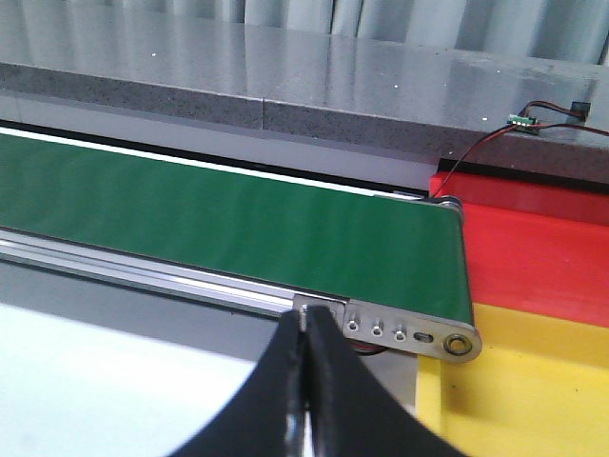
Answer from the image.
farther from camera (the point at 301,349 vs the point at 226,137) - the point at 226,137
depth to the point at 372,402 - 0.07m
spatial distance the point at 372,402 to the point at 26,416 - 0.29m
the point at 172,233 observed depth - 0.34m
